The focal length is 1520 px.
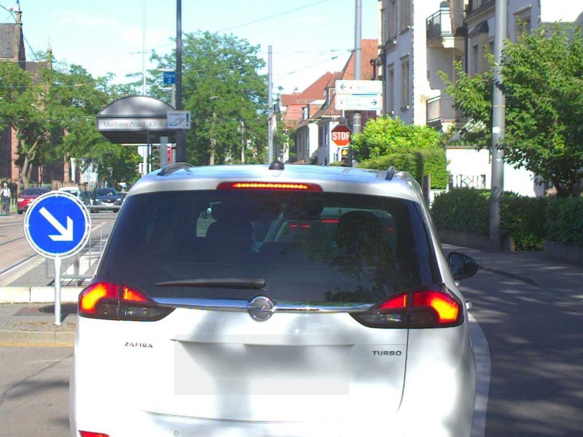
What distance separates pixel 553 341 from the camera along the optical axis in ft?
52.0

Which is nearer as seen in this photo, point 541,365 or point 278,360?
point 278,360

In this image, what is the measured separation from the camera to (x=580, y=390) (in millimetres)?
12097

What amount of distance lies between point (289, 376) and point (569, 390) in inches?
248

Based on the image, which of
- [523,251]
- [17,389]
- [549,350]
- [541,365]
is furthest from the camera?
[523,251]

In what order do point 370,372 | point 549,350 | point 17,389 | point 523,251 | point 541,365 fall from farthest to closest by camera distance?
point 523,251 > point 549,350 > point 541,365 > point 17,389 > point 370,372

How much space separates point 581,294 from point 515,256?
9.67m

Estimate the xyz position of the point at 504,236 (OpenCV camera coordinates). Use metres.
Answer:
(4.83, 0.41, 34.73)

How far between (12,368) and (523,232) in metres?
23.1

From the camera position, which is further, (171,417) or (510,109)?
(510,109)

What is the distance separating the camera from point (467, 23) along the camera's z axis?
217ft

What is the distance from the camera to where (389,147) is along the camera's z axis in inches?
2236

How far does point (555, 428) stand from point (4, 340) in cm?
630

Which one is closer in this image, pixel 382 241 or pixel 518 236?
pixel 382 241

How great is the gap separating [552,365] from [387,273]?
7.83 m

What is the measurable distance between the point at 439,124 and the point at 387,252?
6123 centimetres

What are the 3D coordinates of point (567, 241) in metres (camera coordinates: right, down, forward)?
(5.53, 0.46, 30.71)

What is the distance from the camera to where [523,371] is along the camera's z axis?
13144 millimetres

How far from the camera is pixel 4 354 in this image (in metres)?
13.6

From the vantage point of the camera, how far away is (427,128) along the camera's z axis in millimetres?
59592

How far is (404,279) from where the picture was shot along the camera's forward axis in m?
6.27

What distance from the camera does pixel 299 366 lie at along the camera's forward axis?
248 inches

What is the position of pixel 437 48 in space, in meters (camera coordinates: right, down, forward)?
(6.40, -7.43, 66.95)
